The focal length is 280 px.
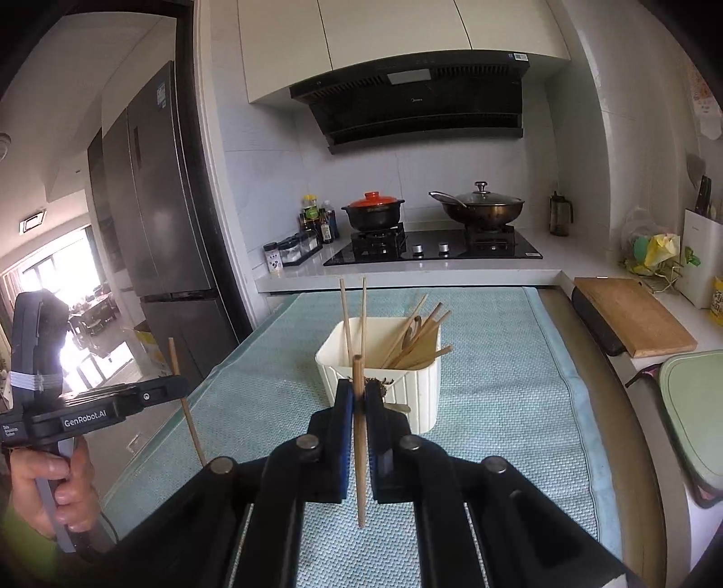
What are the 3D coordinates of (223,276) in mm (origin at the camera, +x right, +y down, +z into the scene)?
(-504, -139, 951)

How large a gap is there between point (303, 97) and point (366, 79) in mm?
258

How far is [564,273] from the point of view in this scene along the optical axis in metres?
0.607

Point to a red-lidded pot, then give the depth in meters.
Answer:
(373, 213), 0.986 meters

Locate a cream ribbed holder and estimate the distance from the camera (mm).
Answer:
(418,398), 334 mm

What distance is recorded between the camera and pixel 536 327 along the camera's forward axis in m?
0.533

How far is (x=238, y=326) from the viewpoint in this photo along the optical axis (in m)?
1.049

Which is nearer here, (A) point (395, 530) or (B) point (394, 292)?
(A) point (395, 530)

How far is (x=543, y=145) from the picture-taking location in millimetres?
882

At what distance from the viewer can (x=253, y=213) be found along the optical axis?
3.157 feet

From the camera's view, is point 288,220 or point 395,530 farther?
point 288,220

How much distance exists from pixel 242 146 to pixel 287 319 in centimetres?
70.4

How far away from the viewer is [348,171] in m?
1.248

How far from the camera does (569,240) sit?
2.806 ft

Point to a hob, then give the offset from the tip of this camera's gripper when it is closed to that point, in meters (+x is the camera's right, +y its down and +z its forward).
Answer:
(429,249), offset (0.259, -0.265, 0.826)

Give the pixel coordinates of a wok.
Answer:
(479, 208)

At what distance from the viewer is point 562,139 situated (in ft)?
2.494

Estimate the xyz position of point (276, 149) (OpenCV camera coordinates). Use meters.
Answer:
(-0.366, -0.742, 1.066)

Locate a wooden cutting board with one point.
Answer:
[628, 317]

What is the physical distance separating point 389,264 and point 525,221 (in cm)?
77.6

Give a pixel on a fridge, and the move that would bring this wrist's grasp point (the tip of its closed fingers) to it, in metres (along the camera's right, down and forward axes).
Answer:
(154, 226), offset (-0.932, -0.432, 0.849)

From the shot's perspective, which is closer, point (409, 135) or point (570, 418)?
point (570, 418)

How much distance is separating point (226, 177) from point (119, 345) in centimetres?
317.8
